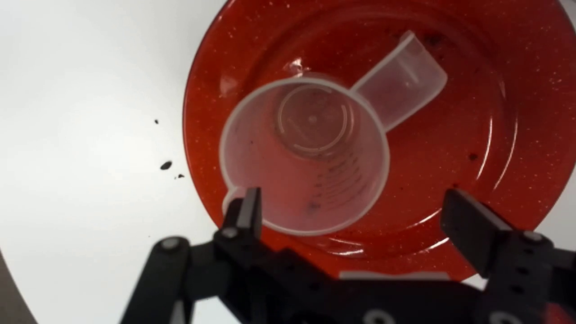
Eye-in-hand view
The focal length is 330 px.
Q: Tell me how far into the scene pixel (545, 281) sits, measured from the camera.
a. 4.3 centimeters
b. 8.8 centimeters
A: b. 8.8 centimeters
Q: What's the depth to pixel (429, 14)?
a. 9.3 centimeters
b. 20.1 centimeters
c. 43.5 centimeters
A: b. 20.1 centimeters
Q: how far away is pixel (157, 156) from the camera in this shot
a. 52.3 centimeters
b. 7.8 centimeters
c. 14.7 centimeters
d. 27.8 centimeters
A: d. 27.8 centimeters
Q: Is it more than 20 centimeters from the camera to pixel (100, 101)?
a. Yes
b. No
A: a. Yes
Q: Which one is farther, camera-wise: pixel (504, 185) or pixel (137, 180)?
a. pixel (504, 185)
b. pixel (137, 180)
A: b. pixel (137, 180)
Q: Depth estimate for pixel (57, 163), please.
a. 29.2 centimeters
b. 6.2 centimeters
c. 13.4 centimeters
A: a. 29.2 centimeters
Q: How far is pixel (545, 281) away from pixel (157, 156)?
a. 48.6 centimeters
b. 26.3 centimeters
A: b. 26.3 centimeters
